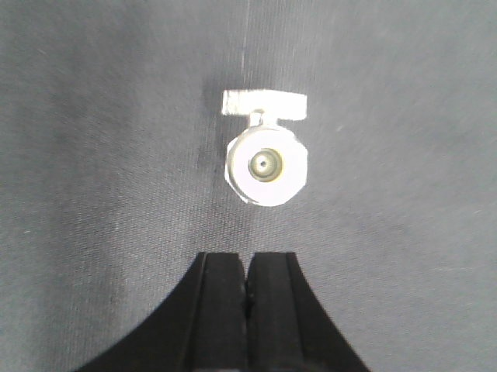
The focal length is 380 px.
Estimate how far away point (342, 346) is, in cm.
7.2
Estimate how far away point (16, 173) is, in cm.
26.3
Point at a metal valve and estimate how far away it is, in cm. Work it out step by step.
Location: (266, 158)
Endpoints: (227, 148), (303, 147)
Size in pixels = √((303 − 227)² + (148 − 147)²) = 76 px
Real size ≈ 3.9 cm
Depth = focal length × real size / size in pixels = 380 × 3.9 / 76 = 19.5 cm
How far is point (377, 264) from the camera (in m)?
0.28
